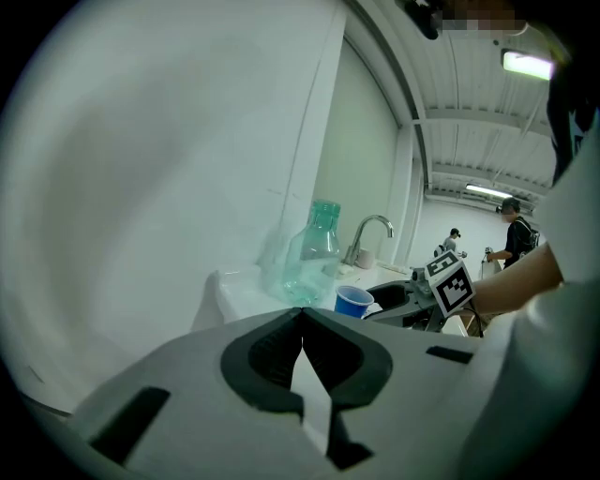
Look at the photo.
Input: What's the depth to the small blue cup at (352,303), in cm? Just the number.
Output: 22.2
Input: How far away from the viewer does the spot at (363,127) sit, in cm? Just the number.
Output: 84.8
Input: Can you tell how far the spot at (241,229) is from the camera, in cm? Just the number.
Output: 31.1
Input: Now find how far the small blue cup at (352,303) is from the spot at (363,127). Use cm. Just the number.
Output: 119.4
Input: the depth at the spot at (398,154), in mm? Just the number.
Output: 1565
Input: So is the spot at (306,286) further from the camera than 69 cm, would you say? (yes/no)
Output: no
